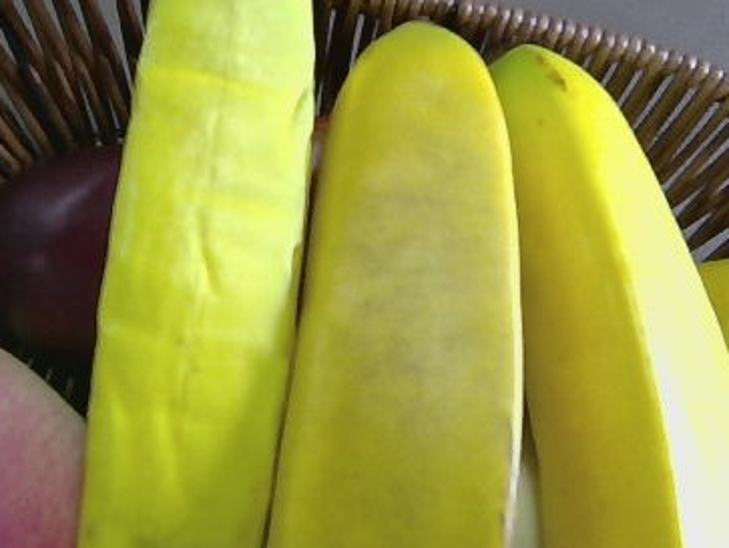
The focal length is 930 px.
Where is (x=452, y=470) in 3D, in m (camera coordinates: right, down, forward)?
(0.014, 0.031, 0.147)

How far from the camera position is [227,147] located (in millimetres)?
159

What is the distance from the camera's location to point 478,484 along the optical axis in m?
0.147

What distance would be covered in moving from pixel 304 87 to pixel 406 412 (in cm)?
6.3

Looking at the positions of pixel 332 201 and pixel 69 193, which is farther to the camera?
pixel 69 193

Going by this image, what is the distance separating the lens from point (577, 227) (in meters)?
0.175

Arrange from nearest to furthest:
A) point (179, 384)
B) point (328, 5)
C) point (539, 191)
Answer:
1. point (179, 384)
2. point (539, 191)
3. point (328, 5)

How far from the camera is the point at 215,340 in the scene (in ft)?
0.490

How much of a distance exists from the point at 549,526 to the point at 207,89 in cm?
9.9

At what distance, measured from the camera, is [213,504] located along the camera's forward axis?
0.148 meters

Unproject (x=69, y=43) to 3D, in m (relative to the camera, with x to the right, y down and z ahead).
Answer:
(-0.071, -0.056, 0.217)

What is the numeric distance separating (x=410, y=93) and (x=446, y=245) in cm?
3.2

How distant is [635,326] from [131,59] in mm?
133

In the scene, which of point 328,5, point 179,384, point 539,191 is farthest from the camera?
point 328,5

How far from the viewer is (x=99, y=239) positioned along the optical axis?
0.186 m

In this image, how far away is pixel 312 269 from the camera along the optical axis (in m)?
0.158

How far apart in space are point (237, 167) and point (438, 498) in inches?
2.51

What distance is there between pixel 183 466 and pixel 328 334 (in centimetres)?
3.2

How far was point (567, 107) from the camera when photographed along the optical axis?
0.615 feet

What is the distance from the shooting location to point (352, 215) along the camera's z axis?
0.525ft

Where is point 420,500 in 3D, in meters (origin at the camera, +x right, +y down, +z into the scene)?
(0.009, 0.035, 0.145)

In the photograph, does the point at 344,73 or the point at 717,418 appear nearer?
the point at 717,418

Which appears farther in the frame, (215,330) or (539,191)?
(539,191)
